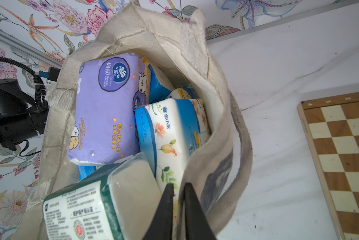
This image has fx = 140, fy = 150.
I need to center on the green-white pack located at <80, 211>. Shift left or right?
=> left
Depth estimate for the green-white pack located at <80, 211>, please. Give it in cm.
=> 12.1 cm
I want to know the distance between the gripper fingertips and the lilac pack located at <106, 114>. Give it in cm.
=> 12.3 cm
